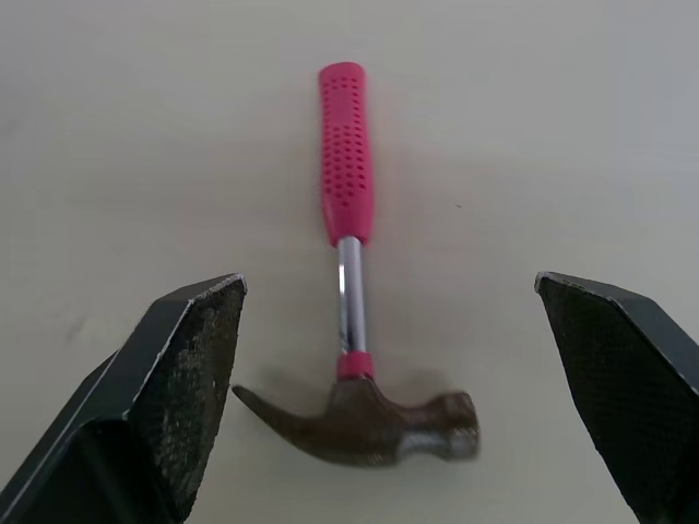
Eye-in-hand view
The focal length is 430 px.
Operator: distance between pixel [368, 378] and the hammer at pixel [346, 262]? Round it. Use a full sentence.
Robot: The straight-line distance between pixel [368, 378] and the hammer at pixel [346, 262] is 5cm.
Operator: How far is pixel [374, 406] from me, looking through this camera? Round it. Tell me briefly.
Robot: Measured from the camera, pixel [374, 406] is 14cm away.
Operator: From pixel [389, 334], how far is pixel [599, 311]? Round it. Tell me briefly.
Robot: Between pixel [389, 334] and pixel [599, 311], the distance is 9cm.
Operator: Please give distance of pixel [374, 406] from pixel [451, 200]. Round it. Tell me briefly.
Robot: From pixel [374, 406] to pixel [451, 200] it is 10cm.
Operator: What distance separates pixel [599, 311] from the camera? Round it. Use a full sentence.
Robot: From where the picture was taken, pixel [599, 311] is about 8cm away.
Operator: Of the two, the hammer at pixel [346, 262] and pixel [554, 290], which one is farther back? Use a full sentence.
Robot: For the hammer at pixel [346, 262] versus pixel [554, 290], the deeper object is the hammer at pixel [346, 262].
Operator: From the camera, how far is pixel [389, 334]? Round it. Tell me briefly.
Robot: The depth of pixel [389, 334] is 16cm.
